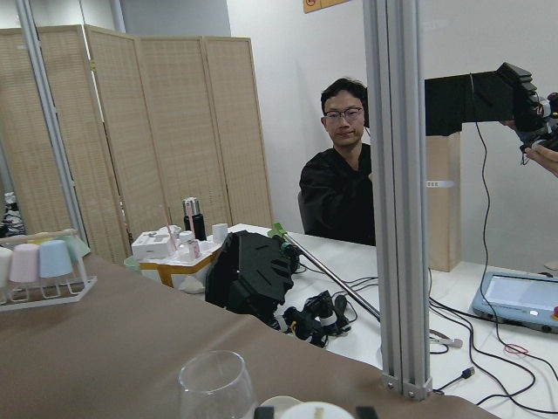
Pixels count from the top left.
Query: Which has the larger distance to the camera, pixel x=98, y=195 or pixel x=395, y=69?
Result: Pixel x=98, y=195.
Query: Depth reading at pixel x=32, y=224?
Result: 1.74 meters.
Query: Between pixel x=265, y=194 and pixel x=289, y=85, how far is it?
Result: 0.85 meters.
Query: nearer the camera? pixel x=528, y=36 or pixel x=289, y=85
Result: Pixel x=528, y=36.
Query: Which has more distance from the camera: pixel x=21, y=161 or pixel x=265, y=194?
Result: Pixel x=265, y=194.
Query: how far is it pixel x=528, y=36 to pixel x=32, y=224
Result: 2.45 meters.
